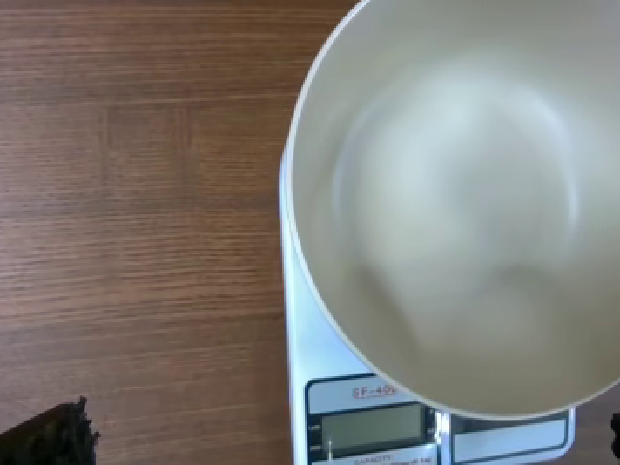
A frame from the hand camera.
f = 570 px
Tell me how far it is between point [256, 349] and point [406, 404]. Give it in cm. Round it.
8 cm
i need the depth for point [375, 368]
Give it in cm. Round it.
18 cm
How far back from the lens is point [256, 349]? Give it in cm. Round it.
28 cm
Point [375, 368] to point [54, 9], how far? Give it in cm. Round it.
22 cm
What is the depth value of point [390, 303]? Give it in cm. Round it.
25 cm
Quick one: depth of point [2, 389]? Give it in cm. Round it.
27 cm
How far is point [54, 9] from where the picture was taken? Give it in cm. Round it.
27 cm
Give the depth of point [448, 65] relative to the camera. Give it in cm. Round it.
24 cm
